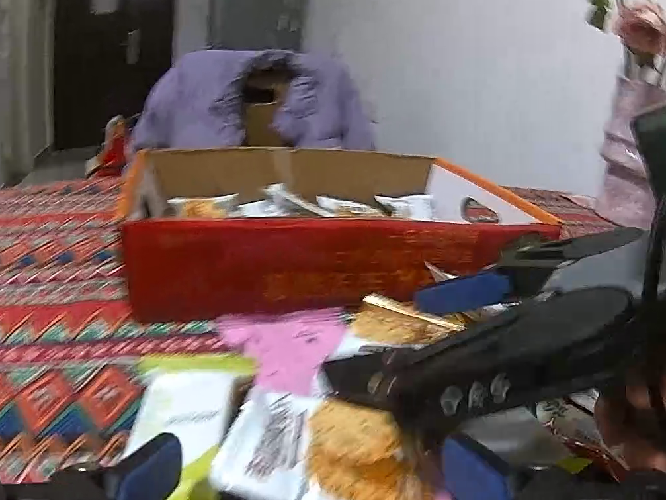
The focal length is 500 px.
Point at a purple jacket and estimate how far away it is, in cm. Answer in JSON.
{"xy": [194, 106], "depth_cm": 111.8}
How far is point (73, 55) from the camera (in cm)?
367.0
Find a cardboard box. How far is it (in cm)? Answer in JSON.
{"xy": [187, 267], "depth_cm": 29.1}
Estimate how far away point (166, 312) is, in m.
0.305
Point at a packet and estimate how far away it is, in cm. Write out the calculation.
Position in the image: (293, 455)
Endpoints: (222, 444), (419, 474)
Apparent size = √((419 − 222)² + (474 − 444)²) = 199 px
Actual size ≈ 7.5 cm
Distance = focal length × actual size ÷ apparent size = 500 × 7.5 ÷ 199 = 18.8 cm
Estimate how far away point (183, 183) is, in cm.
47.7
